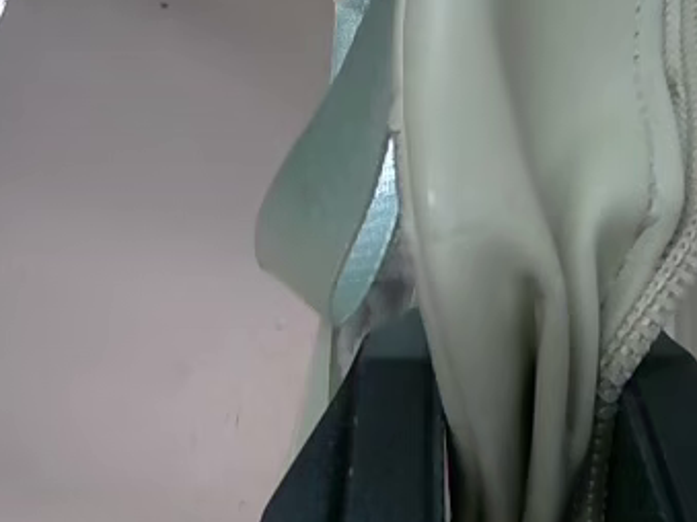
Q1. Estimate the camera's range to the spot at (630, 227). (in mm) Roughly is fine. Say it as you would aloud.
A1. seventy-five millimetres

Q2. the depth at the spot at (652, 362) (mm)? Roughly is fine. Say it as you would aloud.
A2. seventy-six millimetres

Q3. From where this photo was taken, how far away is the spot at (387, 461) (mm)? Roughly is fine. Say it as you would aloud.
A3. sixty-five millimetres

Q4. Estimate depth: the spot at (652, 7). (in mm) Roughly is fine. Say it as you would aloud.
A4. eighty-seven millimetres

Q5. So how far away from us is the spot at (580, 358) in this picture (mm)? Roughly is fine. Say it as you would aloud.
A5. seventy-one millimetres

